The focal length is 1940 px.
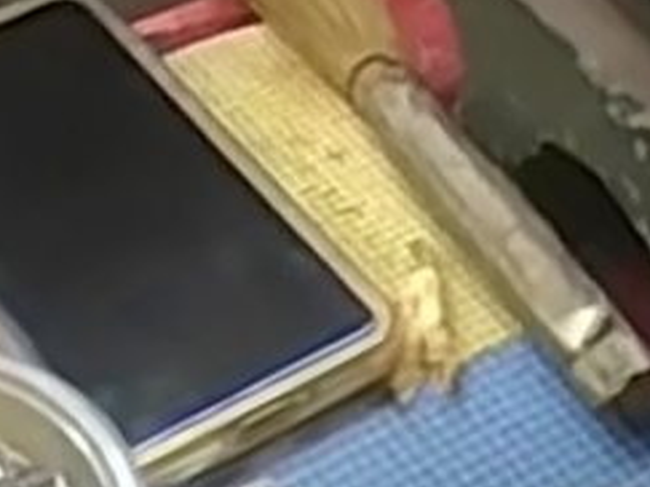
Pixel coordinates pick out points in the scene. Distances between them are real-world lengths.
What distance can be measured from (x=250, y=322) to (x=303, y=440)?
3.0 cm

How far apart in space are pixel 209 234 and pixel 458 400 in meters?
0.071

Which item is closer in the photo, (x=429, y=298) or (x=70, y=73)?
(x=429, y=298)

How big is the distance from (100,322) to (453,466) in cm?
8.5

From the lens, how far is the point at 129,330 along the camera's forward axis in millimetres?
430

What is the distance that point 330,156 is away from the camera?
0.485 m

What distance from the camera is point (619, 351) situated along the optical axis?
40.5cm

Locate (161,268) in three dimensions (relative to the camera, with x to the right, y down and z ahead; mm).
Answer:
(-37, 6, 441)

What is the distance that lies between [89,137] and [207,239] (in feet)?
0.149

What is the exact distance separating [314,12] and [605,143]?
120mm

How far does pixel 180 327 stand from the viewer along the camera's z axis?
431mm

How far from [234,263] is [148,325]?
0.025m

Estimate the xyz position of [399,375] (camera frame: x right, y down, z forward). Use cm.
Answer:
(1.6, 2.9, 42.6)

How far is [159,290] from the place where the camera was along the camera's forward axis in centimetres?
43.7

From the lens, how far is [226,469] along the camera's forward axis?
0.411 meters

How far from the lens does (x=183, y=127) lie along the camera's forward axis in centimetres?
47.4

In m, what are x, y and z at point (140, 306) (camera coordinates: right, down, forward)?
(-0.041, 0.014, 0.434)

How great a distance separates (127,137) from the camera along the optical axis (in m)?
0.472

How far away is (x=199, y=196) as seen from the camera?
45.7 cm

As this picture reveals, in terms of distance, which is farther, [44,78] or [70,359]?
[44,78]

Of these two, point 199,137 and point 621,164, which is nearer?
point 621,164
